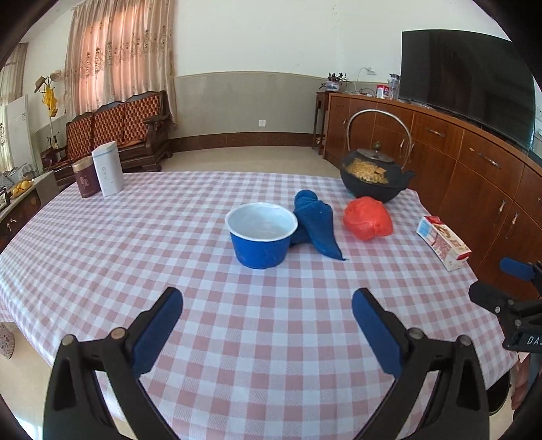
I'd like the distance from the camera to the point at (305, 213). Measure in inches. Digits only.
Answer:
10.7
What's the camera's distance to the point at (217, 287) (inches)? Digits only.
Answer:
8.9
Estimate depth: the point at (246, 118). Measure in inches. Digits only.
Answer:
88.6
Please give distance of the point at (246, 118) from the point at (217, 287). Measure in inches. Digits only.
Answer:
97.7
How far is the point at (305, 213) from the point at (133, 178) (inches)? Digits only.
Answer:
19.6
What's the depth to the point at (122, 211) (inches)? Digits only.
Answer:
14.0
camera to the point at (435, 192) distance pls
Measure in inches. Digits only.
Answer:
32.7
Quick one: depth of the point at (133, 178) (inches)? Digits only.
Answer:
19.3
